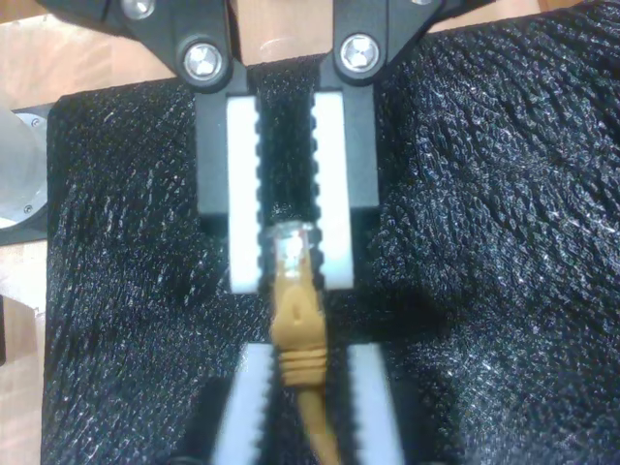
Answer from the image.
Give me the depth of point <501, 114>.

Along the camera's viewing axis, point <501, 114> is 442 mm out.

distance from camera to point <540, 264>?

The z-distance from the camera to point <540, 264> is 411 mm.

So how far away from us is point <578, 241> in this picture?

Seen from the camera, point <578, 241> lies at a depth of 410 mm.

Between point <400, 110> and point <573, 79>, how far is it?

The distance of point <573, 79> from point <400, 110> is about 128 mm.

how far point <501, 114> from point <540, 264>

Point <501, 114> and point <540, 264> are 116 mm apart.

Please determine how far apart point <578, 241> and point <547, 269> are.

The 3D distance between point <578, 241> and point <547, 269> comes to 29 mm.

